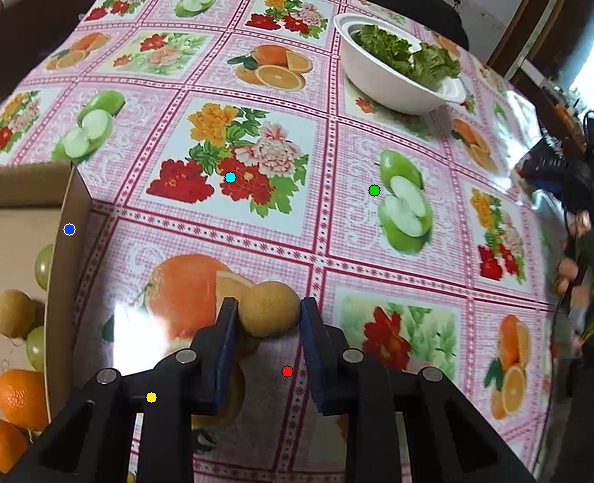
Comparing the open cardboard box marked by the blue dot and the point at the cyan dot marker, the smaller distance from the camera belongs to the open cardboard box marked by the blue dot.
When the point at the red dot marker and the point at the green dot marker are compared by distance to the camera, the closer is the point at the red dot marker.
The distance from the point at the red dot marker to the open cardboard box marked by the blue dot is 12.8 cm.
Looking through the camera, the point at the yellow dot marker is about 5.4 cm away.
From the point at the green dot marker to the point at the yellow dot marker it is 17.3 cm.
